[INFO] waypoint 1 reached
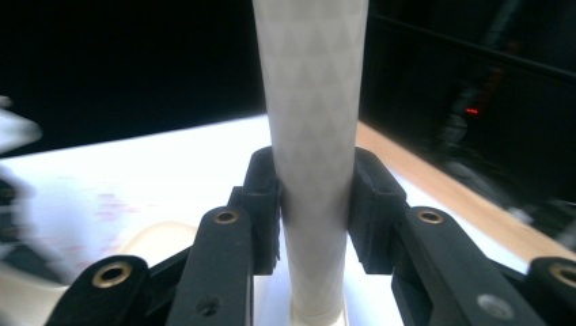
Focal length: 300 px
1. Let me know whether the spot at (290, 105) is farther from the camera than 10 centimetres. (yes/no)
No
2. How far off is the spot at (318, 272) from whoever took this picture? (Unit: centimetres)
10 centimetres
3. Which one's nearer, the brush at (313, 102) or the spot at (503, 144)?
The brush at (313, 102)
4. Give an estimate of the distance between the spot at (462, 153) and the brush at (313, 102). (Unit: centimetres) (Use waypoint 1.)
198 centimetres
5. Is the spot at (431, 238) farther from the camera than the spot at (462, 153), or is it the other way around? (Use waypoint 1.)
The spot at (462, 153)
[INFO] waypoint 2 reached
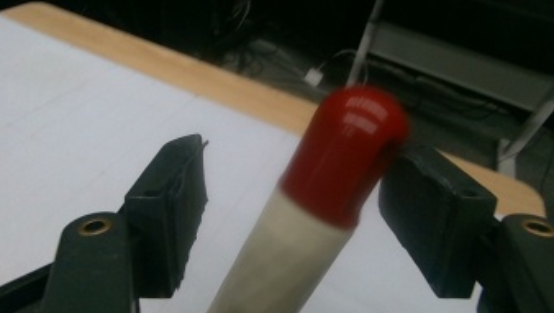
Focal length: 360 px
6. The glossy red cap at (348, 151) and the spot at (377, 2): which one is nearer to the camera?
The glossy red cap at (348, 151)
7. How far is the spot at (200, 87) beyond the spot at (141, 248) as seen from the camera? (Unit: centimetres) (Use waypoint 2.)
39 centimetres
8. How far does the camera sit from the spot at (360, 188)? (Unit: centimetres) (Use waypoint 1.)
8 centimetres
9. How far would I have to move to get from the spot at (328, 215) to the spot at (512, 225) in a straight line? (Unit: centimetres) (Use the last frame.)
4 centimetres
